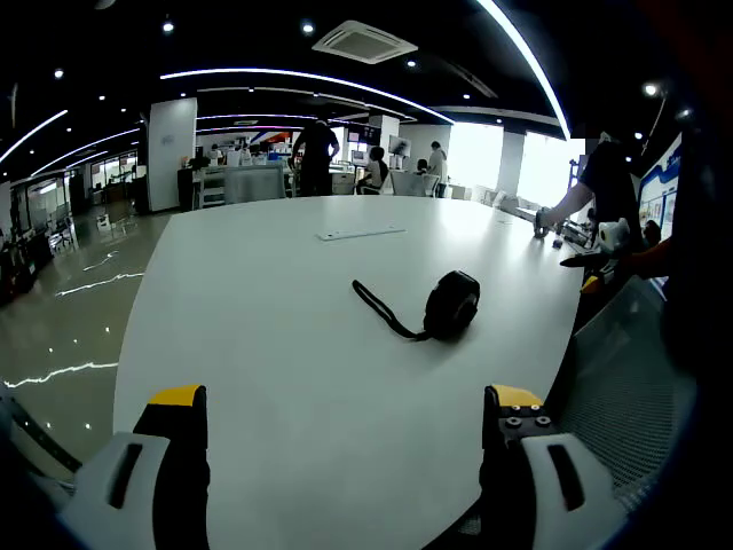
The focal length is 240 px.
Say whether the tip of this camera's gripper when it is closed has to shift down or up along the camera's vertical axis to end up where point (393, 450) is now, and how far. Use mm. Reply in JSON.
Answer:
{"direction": "down", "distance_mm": 92}

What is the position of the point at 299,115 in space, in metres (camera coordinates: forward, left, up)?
(5.689, 1.657, 4.784)

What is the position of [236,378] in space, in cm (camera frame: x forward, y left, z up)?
(22.3, 13.0, -10.6)

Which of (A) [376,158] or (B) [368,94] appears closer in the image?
(A) [376,158]

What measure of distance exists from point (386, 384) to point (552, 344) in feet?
1.03

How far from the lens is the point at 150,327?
0.837 ft

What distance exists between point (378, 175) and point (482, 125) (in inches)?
158.56

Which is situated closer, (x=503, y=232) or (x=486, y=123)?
(x=503, y=232)

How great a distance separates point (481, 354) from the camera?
0.951 ft

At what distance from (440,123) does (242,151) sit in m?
5.37

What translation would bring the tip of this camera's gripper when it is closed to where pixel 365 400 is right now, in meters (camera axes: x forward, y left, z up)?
(0.108, -0.006, -0.062)

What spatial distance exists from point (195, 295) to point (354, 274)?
0.29 metres

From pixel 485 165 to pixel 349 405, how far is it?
643.3 centimetres

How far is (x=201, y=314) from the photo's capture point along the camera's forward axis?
0.998ft

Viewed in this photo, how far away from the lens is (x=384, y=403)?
0.22 meters

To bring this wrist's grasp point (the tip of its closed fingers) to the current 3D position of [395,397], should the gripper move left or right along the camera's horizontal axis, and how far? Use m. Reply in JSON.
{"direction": "right", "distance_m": 0.037}

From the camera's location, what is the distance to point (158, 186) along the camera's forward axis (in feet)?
11.47

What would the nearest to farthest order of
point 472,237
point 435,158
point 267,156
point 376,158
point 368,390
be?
point 368,390
point 472,237
point 376,158
point 435,158
point 267,156

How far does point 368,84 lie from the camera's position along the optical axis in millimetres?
4029

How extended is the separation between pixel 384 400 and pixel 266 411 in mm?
118

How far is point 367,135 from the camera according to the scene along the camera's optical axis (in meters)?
3.65

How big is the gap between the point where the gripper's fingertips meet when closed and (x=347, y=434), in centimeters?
10.9

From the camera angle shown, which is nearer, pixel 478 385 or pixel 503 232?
pixel 478 385

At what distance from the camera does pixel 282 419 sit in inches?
7.55

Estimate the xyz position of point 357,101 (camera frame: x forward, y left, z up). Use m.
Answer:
(5.183, -0.031, 4.780)

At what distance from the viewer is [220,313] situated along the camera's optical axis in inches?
12.32

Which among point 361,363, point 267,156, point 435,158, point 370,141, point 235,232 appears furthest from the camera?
point 267,156
